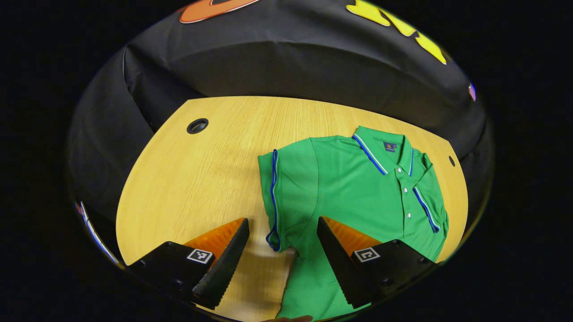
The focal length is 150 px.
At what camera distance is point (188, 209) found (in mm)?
159

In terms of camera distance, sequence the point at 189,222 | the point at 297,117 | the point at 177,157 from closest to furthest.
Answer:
the point at 189,222 < the point at 177,157 < the point at 297,117

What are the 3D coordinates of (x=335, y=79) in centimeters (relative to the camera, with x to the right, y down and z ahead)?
(12.1, -23.1, 27.1)

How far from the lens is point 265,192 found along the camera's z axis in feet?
0.598

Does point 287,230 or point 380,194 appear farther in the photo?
point 380,194

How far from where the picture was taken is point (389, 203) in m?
0.173

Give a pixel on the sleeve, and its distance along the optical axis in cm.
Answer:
(280, 196), 18.1 cm

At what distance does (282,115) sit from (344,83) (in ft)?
0.605

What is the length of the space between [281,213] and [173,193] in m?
0.171

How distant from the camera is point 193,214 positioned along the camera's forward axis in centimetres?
15.6

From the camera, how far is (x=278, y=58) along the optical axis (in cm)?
23.8

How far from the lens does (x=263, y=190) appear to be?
0.608ft

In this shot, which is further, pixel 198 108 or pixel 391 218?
pixel 198 108

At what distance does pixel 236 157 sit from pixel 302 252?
0.598 feet

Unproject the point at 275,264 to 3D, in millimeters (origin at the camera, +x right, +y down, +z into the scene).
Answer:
(-12, 132, 128)

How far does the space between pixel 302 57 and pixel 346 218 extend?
0.357 metres

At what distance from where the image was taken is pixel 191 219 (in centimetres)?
15.0

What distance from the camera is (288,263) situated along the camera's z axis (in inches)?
5.08
